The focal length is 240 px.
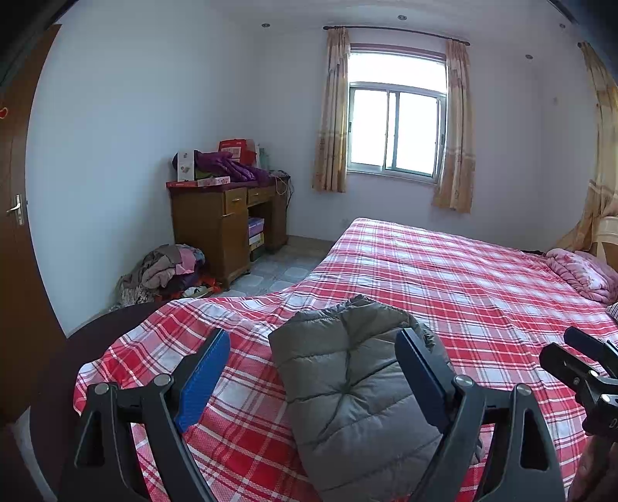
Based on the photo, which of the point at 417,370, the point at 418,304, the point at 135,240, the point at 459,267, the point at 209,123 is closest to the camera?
the point at 417,370

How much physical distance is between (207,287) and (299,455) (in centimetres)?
150.8

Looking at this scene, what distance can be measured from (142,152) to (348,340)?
5.757ft

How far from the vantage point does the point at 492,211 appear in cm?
184.2

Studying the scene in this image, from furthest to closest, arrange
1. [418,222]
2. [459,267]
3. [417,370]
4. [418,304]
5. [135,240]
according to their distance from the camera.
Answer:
[418,222] → [135,240] → [459,267] → [418,304] → [417,370]

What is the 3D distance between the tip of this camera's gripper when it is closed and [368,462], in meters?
0.184

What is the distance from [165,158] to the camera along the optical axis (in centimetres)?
142.0

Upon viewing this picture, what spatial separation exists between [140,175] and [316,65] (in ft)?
6.702

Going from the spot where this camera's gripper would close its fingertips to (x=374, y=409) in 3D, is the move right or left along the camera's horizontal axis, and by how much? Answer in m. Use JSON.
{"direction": "right", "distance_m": 0.074}

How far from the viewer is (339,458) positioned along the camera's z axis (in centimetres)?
18.7

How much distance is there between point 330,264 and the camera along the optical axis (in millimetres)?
836

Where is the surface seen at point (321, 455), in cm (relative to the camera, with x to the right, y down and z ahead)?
(1.2, 20.8, 19.8)

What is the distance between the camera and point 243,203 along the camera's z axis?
1.710m

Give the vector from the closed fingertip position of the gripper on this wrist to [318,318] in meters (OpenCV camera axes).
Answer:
(0.010, 0.046, 0.222)

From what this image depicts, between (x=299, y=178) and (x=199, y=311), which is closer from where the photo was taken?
(x=199, y=311)

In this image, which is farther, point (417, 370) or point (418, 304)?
point (418, 304)

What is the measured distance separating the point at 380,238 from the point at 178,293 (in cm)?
131.8

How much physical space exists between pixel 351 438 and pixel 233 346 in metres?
0.277

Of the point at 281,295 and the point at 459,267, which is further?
the point at 459,267

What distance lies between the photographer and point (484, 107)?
58.39 inches

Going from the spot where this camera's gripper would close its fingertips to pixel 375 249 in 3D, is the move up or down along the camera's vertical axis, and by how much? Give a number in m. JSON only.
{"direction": "up", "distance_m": 0.101}

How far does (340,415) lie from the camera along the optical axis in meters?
0.234

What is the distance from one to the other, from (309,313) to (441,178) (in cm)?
219.6

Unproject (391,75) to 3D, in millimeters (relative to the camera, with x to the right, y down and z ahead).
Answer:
(820, -1943, 1768)

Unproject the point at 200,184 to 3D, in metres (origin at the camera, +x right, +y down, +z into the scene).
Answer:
(-0.751, -0.541, 1.422)

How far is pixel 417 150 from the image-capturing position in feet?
6.640

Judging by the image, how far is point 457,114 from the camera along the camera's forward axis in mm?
1585
